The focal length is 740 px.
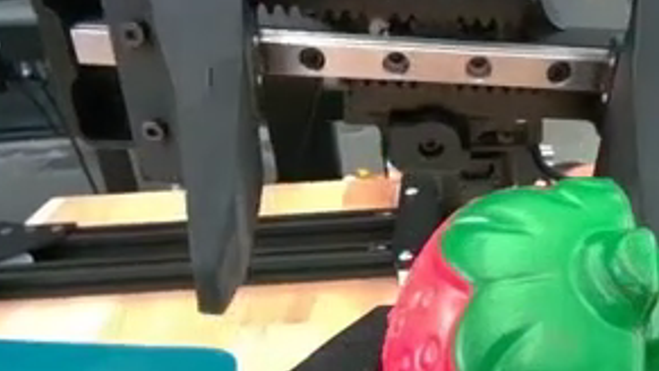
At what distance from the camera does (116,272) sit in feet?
1.836

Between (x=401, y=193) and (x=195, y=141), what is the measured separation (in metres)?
0.455

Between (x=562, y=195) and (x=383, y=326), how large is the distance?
0.028 meters

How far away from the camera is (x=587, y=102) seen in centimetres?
17.8

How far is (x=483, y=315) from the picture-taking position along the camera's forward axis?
7.4cm

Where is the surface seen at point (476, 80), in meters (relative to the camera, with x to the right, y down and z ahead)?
(0.036, -0.026, 0.177)

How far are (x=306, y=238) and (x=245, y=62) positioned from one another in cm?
42.0

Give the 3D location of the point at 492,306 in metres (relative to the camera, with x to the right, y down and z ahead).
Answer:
(0.017, 0.013, 0.074)

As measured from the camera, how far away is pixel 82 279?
558 millimetres

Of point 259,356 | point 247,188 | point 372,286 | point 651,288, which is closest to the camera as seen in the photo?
point 651,288

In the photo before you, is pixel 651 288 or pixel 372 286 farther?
pixel 372 286

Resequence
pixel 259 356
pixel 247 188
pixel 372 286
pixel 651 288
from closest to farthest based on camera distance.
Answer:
pixel 651 288 → pixel 247 188 → pixel 259 356 → pixel 372 286

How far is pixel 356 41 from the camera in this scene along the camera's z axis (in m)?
0.174

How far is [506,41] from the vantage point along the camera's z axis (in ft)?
0.585

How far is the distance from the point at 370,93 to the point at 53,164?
10.585 feet

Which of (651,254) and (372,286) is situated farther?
(372,286)

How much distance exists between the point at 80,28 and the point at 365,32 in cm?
6.4

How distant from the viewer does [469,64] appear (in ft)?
0.576

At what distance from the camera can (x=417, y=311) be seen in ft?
0.264

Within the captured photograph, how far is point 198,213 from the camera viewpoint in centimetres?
13.4

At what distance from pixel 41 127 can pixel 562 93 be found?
11.921ft

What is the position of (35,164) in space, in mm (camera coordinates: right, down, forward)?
(-1159, -82, 3251)

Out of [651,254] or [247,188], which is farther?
[247,188]
